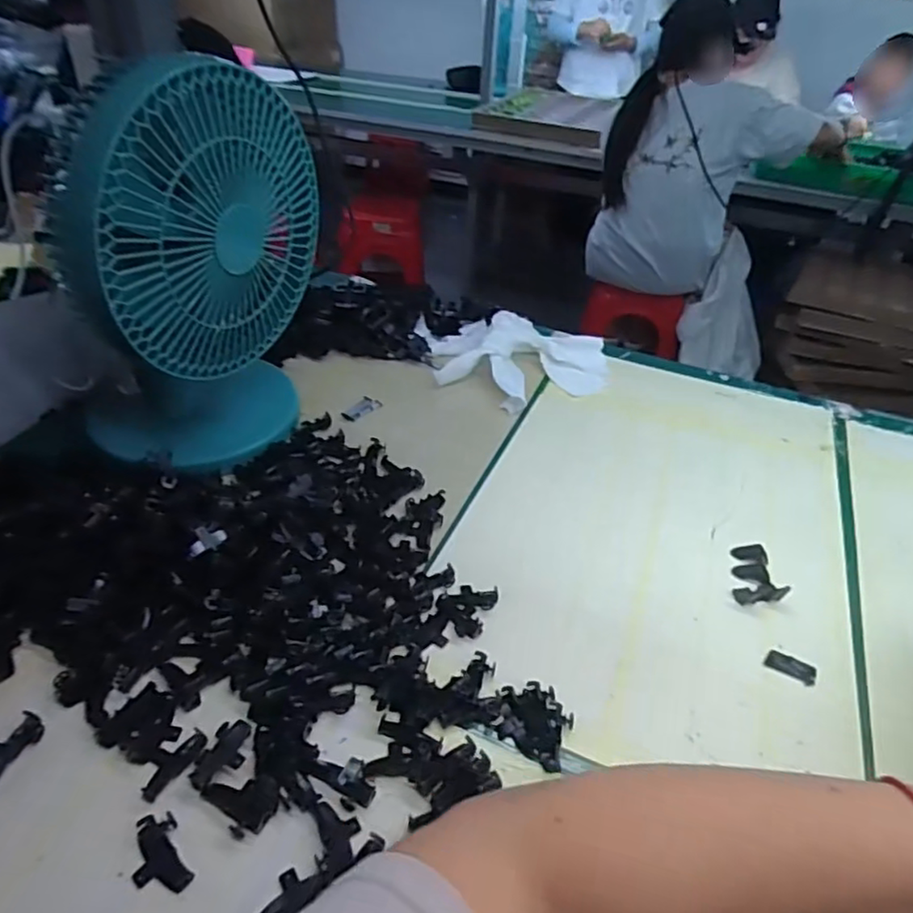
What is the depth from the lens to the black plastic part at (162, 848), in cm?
32.8
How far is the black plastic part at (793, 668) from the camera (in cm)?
45.1
